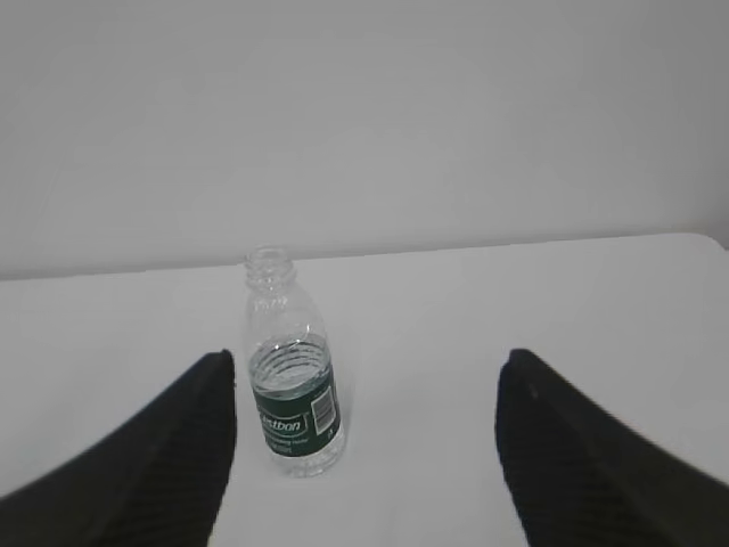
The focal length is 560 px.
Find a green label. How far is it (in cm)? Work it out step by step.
Pixel: (300, 426)
Endpoints: (262, 427), (338, 406)
Apparent span = sqrt((338 - 262)**2 + (427 - 406)**2) = 79 px
Real span ~ 5.5 cm
Distance = focal length * real span / apparent span = 560 * 5.5 / 79 = 39.0 cm
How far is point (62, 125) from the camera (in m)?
0.653
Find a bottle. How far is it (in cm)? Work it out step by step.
Pixel: (289, 359)
Endpoints: (248, 368), (329, 353)
Apparent span = sqrt((329 - 248)**2 + (368 - 353)**2) = 82 px
Real span ~ 5.5 cm
Distance = focal length * real span / apparent span = 560 * 5.5 / 82 = 37.6 cm
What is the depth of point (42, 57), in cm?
60.9
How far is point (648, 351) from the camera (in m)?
0.489
